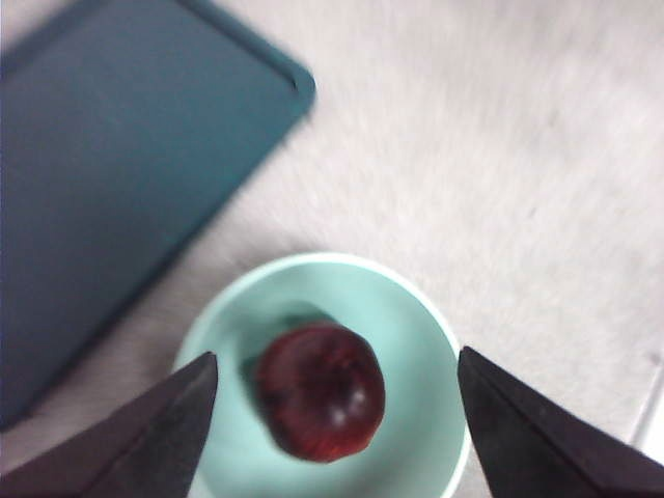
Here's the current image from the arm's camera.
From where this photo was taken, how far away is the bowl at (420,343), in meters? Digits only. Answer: 0.224
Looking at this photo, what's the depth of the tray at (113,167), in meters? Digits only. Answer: 0.267
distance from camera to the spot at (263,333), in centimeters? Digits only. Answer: 23.8
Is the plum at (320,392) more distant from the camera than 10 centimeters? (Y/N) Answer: Y
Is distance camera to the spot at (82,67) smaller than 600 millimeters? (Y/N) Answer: Y
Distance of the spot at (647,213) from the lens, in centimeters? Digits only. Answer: 30.6
